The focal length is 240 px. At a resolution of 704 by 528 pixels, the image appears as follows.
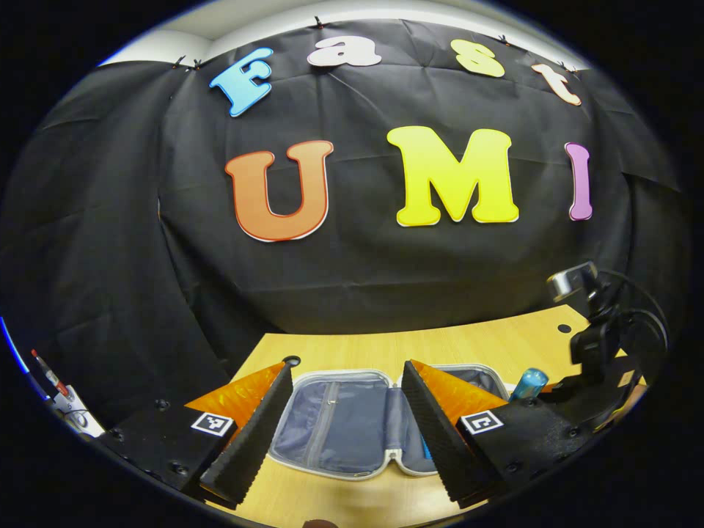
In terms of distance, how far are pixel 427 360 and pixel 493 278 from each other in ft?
1.023

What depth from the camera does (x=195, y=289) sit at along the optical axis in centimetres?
61.9

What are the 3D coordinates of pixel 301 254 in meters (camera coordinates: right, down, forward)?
(-0.132, -0.028, 0.602)

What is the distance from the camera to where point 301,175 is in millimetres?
551

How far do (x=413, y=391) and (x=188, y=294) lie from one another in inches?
29.22

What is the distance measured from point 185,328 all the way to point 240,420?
711 millimetres

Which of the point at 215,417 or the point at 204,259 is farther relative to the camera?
the point at 204,259

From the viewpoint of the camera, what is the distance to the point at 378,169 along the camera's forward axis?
53.0cm

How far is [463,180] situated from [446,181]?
4.9 centimetres

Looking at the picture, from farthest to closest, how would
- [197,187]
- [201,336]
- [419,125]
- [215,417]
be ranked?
[201,336] > [197,187] > [419,125] > [215,417]

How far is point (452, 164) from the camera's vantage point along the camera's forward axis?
496mm

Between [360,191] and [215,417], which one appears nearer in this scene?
[215,417]

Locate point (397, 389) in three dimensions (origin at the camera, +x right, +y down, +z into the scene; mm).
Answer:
(85, 266, 372)

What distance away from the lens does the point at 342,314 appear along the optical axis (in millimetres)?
641

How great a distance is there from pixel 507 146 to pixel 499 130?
0.058 metres

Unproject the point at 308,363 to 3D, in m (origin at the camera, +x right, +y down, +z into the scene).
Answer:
(-0.111, 0.286, 0.534)

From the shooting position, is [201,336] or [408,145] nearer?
[408,145]

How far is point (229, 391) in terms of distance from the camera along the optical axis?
0.092m

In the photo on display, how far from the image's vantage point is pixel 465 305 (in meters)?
0.601

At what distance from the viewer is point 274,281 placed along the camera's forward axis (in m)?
0.624

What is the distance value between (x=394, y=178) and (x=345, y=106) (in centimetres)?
27.0

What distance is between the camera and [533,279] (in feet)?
1.805

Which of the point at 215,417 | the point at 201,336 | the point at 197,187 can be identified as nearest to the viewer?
the point at 215,417
